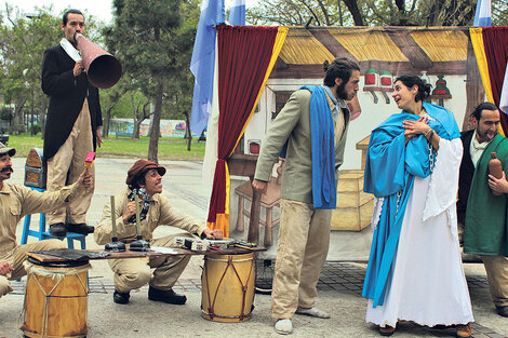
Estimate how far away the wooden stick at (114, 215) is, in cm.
414.8
